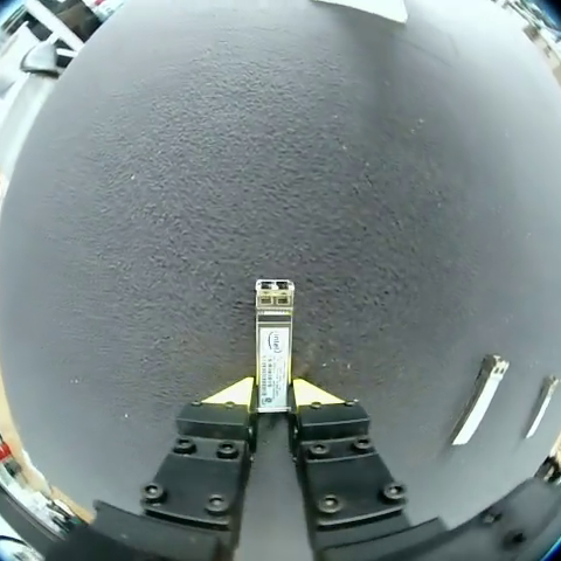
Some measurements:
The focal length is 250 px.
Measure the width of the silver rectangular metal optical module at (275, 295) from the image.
14 mm.
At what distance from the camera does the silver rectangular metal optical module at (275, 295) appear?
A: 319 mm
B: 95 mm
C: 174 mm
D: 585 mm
B: 95 mm
